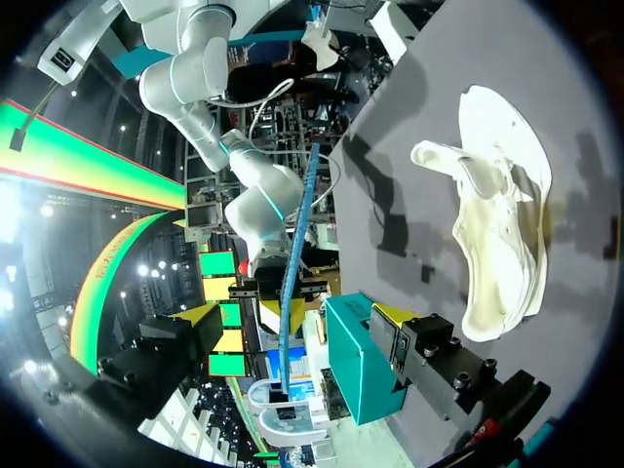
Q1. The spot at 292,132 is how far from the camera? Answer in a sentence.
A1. I'd estimate 242 cm.

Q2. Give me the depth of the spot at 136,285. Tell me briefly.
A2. About 373 cm.

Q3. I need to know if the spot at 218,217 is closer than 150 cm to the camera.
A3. no

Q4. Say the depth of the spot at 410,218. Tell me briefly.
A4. About 41 cm from the camera.

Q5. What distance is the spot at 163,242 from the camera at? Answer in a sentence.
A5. It's roughly 507 cm from the lens.

